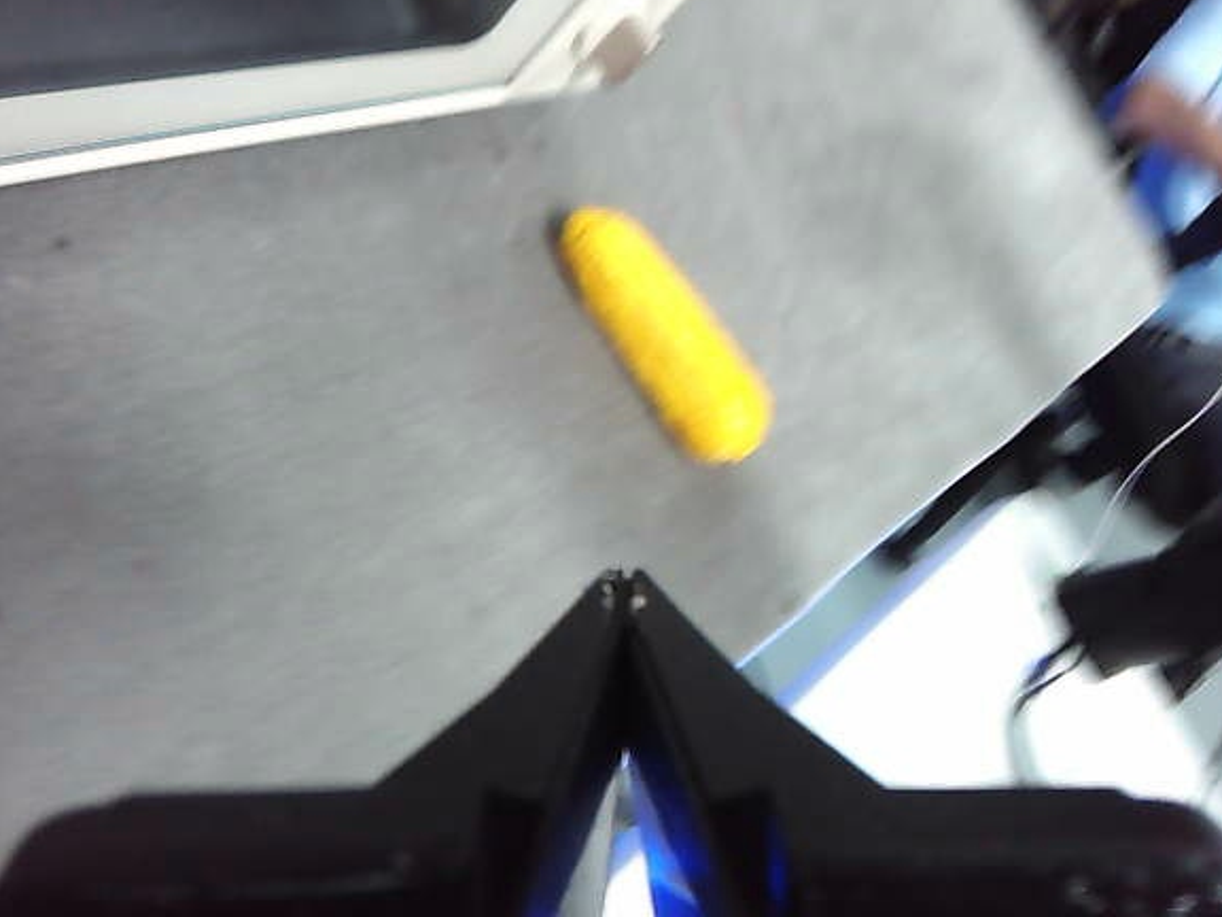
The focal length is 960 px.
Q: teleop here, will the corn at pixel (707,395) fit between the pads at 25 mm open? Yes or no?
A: No.
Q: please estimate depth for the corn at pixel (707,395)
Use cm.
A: It's about 43 cm away.
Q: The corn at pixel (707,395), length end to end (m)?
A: around 0.13 m
